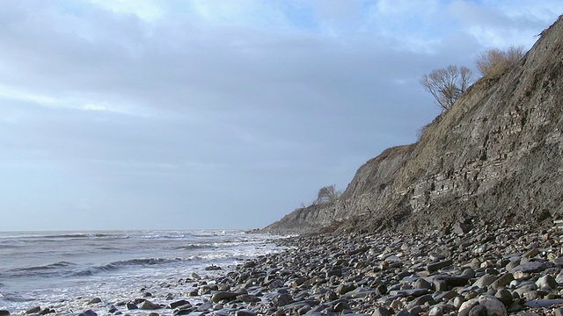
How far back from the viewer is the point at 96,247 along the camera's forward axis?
33125 mm

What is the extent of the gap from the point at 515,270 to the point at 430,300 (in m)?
1.52

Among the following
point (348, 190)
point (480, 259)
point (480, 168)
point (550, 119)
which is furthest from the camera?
point (348, 190)

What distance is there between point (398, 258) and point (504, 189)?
6.48 metres

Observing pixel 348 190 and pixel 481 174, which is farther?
pixel 348 190

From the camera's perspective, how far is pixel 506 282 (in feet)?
21.1

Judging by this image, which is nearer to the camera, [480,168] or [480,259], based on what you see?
[480,259]

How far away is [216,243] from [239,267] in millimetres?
21295

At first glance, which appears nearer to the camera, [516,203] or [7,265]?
[516,203]

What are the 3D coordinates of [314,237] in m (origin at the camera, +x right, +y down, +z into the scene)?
(2.06, 4.98, 31.27)

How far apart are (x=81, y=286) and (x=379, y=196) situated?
28.1 m

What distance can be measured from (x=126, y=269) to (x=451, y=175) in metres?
14.3

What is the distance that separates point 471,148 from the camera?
21.9 metres

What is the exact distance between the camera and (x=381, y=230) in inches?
907

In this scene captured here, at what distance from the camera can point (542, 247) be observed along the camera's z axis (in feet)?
29.4

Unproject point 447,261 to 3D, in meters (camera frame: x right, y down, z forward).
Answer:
(3.11, 1.94, 9.39)

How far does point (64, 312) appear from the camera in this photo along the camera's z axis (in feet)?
31.2

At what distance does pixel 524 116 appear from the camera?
18.7 metres

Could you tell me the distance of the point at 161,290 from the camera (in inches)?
477

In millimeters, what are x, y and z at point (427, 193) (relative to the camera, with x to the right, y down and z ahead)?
(6972, 1696, 23812)

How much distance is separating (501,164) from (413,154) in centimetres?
1332

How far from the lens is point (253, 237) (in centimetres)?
5172

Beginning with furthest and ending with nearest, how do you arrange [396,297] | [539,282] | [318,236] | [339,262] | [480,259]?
[318,236]
[339,262]
[480,259]
[396,297]
[539,282]
